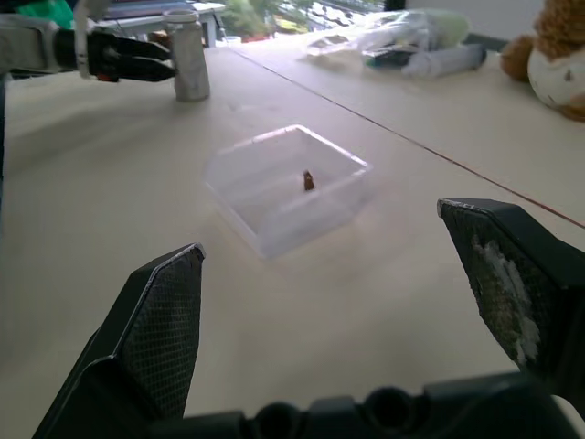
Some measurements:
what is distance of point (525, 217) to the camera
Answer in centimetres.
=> I'd say 7.3 centimetres.
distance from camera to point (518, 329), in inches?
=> That's 2.7 inches.
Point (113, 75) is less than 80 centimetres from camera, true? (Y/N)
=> Y
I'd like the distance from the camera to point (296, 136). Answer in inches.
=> Maybe 13.7 inches.
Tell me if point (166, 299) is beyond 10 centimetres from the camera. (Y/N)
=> N
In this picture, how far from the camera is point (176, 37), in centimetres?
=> I'd estimate 45.5 centimetres.
